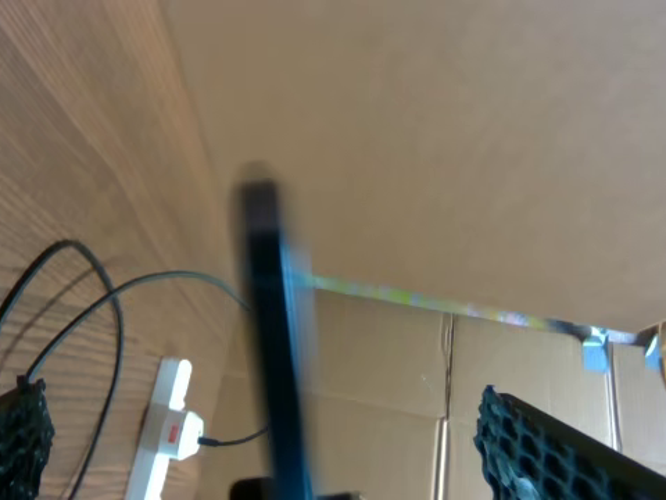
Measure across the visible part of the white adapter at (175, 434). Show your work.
Physical size ≈ 6.3 cm
Endpoints: (142, 426), (198, 440)
Size in pixels = √((198 - 142)² + (440 - 426)²) = 58 px
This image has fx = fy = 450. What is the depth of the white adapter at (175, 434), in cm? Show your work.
Distance from the camera = focal length × physical size / size in pixels = 450 × 6.3 / 58 = 48.9 cm
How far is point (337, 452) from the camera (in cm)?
86.8
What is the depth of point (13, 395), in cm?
8.4
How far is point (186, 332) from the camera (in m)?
0.607
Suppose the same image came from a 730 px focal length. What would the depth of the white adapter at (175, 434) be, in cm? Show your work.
Distance from the camera = focal length × physical size / size in pixels = 730 × 6.3 / 58 = 79.3 cm
